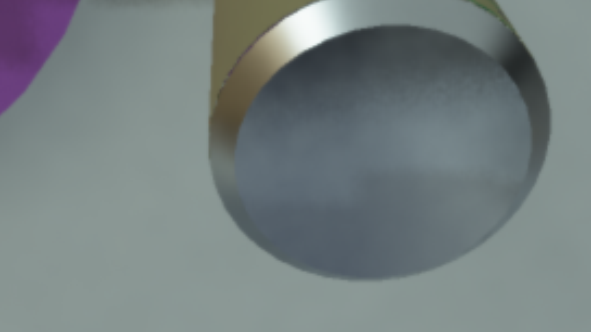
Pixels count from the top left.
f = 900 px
Question: In this picture, how far from the camera is the spot at (40, 96)?
Answer: About 0.277 m from the camera.

Question: How far is the can at (359, 64) from where the picture was taken?
Answer: The depth is 0.130 m.

Question: Of the spot at (274, 237) and the spot at (64, 81), which sits deeper in the scene?
Answer: It's the spot at (64, 81).

